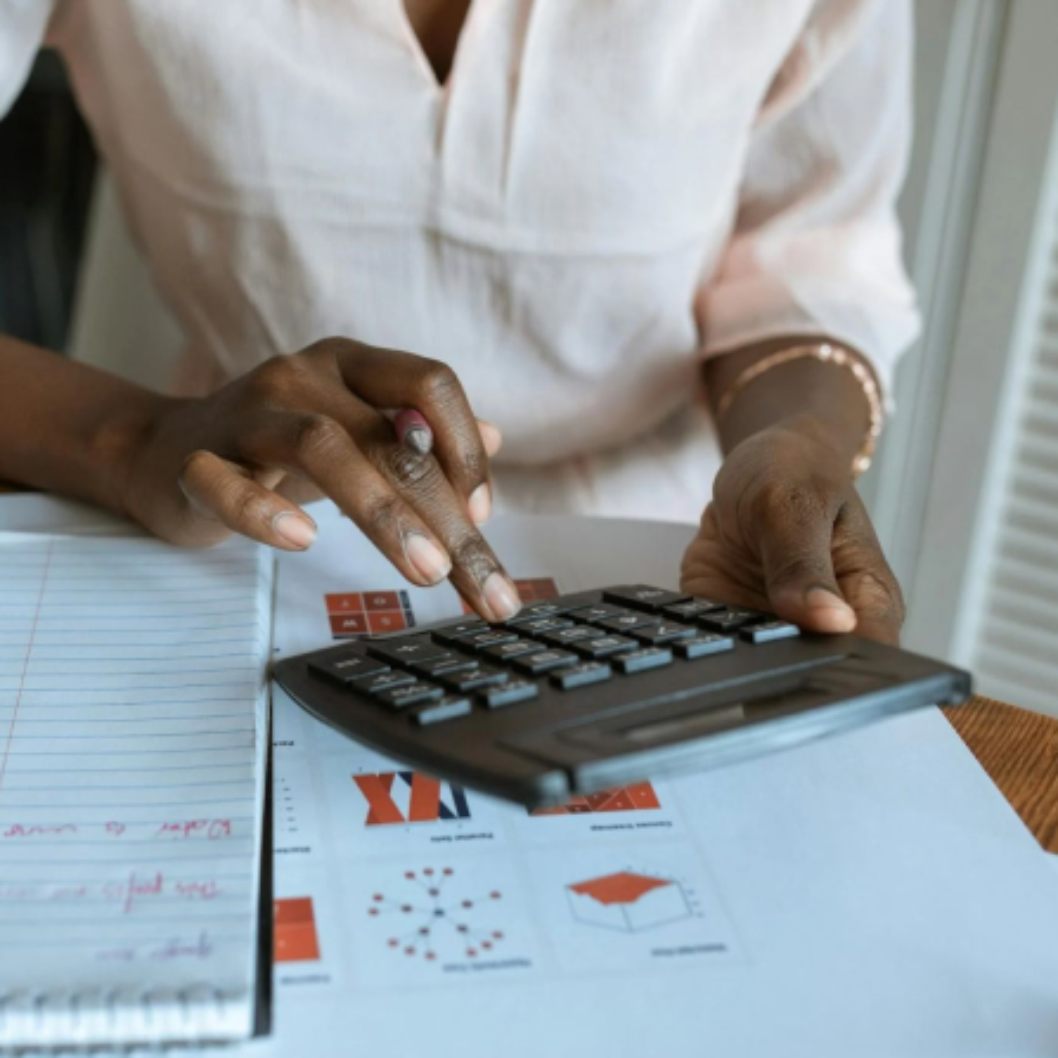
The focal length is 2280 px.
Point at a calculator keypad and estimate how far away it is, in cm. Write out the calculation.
Position in the image: (545, 649)
Endpoints: (318, 673), (791, 626)
Apparent span = √((791 − 318)² + (673 − 626)²) = 475 px
Actual span ≈ 11.9 cm
Distance from the camera = focal length × actual span / apparent span = 2280 × 11.9 / 475 = 57.1 cm
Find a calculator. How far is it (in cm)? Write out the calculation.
Position in the image: (604, 689)
Endpoints: (297, 699), (969, 675)
Apparent span = √((969 − 297)² + (699 − 675)²) = 672 px
Actual span ≈ 16.2 cm
Distance from the camera = focal length × actual span / apparent span = 2280 × 16.2 / 672 = 55.0 cm
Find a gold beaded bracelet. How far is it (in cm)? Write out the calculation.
Position in the image: (827, 358)
Endpoints: (749, 365), (881, 410)
Apparent span = √((881 − 749)² + (410 − 365)²) = 139 px
Actual span ≈ 5.1 cm
Distance from the camera = focal length × actual span / apparent span = 2280 × 5.1 / 139 = 83.7 cm
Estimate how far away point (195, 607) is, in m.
0.644
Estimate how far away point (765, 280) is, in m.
0.863
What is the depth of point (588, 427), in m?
0.882
